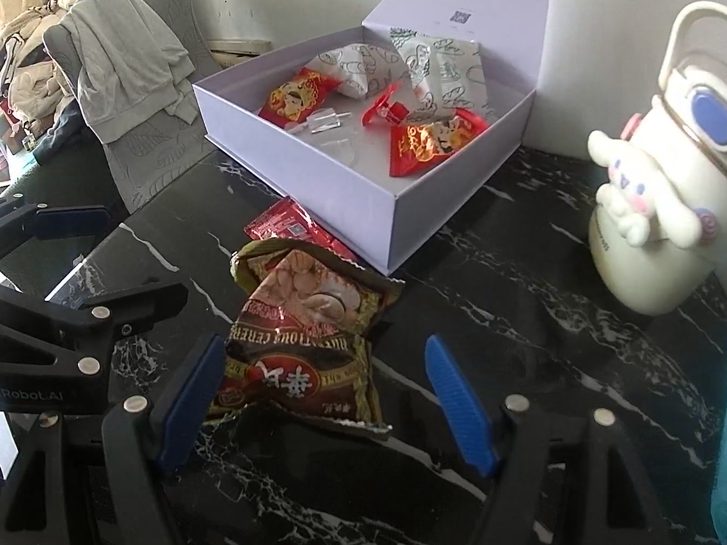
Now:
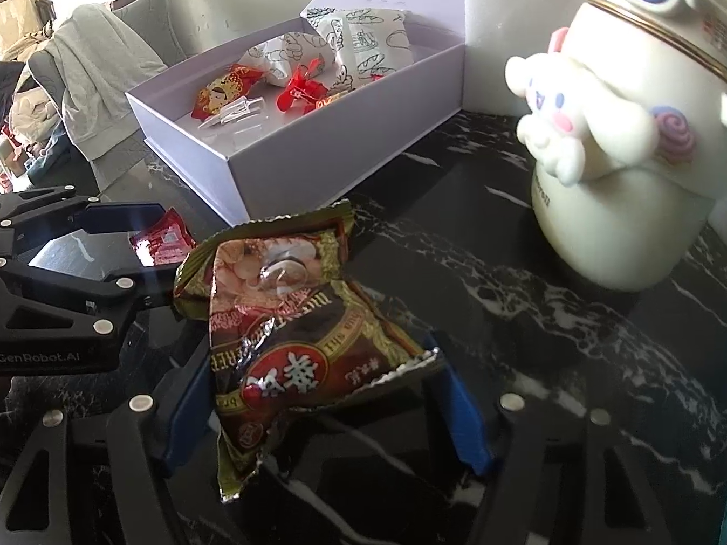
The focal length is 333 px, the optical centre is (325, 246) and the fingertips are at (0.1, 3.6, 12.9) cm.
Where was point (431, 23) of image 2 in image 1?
[498, 58]
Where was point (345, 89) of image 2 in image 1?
[431, 116]
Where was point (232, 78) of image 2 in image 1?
[308, 84]
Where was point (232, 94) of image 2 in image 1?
[308, 101]
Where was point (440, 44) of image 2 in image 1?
[507, 81]
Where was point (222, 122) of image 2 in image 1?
[314, 132]
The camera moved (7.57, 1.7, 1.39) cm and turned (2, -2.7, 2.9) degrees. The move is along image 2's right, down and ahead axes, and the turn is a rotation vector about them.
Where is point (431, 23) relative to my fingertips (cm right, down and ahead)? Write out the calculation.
Match in image 1: (498, 58)
Lens distortion: too large to triangulate
Depth by eye ≈ 22.5 cm
Right of the camera ≈ 9.0 cm
Down from the camera ≈ -19.0 cm
From the fingertips = (right, down, depth) - fingertips = (9.0, -19.0, 22.5) - (0.1, 3.6, 12.9) = (8.9, -22.6, 9.6) cm
Between the fingers? no
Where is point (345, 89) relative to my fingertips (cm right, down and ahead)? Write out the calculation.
Match in image 1: (431, 116)
Lens distortion: too large to triangulate
Depth by eye ≈ 23.8 cm
Right of the camera ≈ 1.6 cm
Down from the camera ≈ -12.3 cm
From the fingertips = (right, down, depth) - fingertips = (1.6, -12.3, 23.8) - (0.1, 3.6, 12.9) = (1.5, -15.9, 10.9) cm
Between the fingers? no
